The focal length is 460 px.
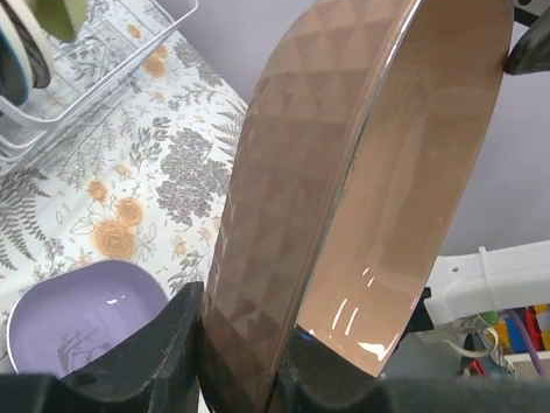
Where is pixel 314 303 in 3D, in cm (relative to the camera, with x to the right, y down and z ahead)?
(1.5, 3.9, 18.1)

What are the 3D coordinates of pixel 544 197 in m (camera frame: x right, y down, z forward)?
(0.404, -0.012, 0.722)

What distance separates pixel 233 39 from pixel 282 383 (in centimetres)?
71.3

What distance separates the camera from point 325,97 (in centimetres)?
8.1

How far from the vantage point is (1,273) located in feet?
1.123

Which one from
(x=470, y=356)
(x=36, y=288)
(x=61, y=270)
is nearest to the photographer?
(x=36, y=288)

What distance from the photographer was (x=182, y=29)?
0.729 metres

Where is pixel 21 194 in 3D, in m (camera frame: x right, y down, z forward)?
(-0.224, -0.011, 0.387)

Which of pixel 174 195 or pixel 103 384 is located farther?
pixel 174 195

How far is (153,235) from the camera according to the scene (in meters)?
0.473

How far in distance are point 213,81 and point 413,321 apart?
1.438ft

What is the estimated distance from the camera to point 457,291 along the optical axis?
0.494 metres

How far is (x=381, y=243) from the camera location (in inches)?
8.03

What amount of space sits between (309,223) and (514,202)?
75.3cm

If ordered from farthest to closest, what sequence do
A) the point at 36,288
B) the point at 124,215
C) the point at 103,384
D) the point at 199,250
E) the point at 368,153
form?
the point at 199,250
the point at 124,215
the point at 36,288
the point at 368,153
the point at 103,384

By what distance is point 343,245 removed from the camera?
0.193 metres

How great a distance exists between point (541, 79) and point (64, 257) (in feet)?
2.033

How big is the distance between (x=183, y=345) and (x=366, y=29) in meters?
0.068

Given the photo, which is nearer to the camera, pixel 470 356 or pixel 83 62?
pixel 83 62

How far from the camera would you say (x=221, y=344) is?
0.095 meters

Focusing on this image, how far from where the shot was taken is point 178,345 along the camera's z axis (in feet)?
0.293

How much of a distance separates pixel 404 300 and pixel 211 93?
21.16 inches

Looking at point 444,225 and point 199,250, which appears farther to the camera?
point 199,250
